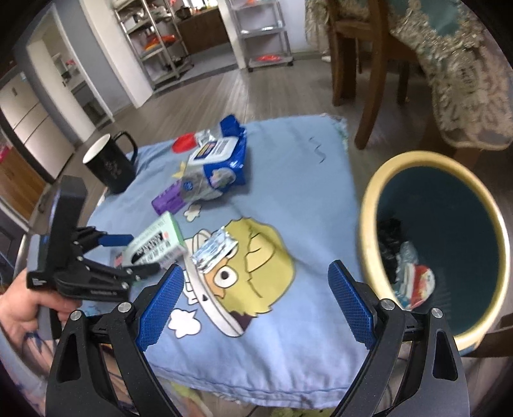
Q: Suppose the blue-and-white wipes pack is pushed on its left side, camera view. Does it slide toward the black mug?
A: no
Q: Pushing the black mug away from the crumpled foil wrapper: right or left, camera view?
A: left
Q: Pulling a blind down over this picture from the top, which disappears first: the black mug or the crumpled foil wrapper?
A: the black mug
